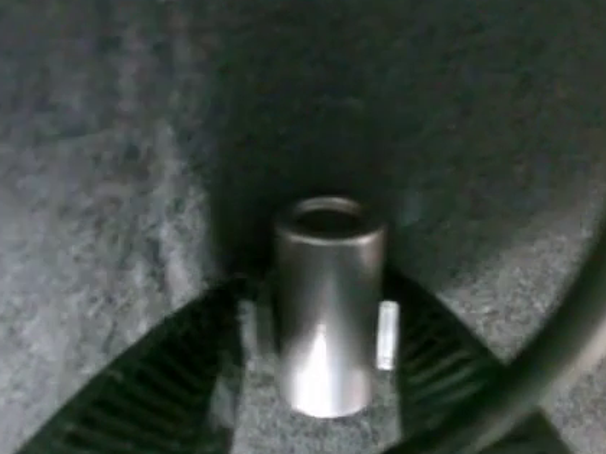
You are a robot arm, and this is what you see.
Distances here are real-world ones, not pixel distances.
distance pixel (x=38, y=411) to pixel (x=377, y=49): 10 cm
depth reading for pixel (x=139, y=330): 13 cm
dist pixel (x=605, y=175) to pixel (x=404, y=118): 4 cm
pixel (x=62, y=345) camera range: 13 cm
